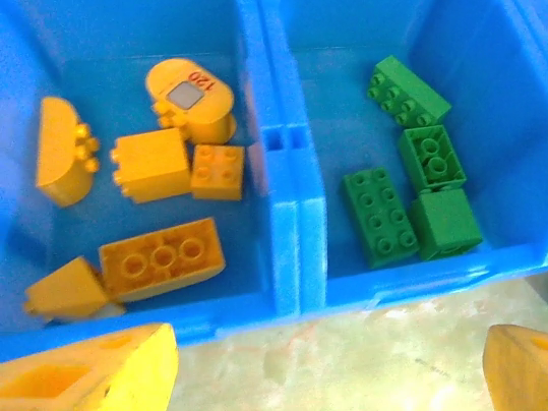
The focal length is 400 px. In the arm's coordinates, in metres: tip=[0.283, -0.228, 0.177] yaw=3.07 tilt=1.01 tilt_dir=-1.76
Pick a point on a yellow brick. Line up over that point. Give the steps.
Yellow brick: at (147, 266)
Where the gripper would land: (283, 371)
Offset right in the picture ≈ -0.082 m
Offset up in the picture ≈ 0.051 m
Picture right, in the arm's axes = (cos(yaw), sin(yaw)) = (cos(3.07), sin(3.07)) = (-0.997, 0.072)
Picture up, in the arm's axes = (-sin(yaw), cos(yaw)) = (-0.072, -0.997)
Move = offset right · picture right + offset up · picture up = -0.082 · (-0.997, 0.072) + 0.051 · (-0.072, -0.997) = (0.078, -0.057) m
New position = tip + move = (0.283, -0.228) + (0.078, -0.057) = (0.361, -0.285) m
Distance to move = √(0.078² + (-0.057)²) = 0.097 m
Lined up to begin with (within 0.02 m)? 0.097 ≥ 0.02, so no
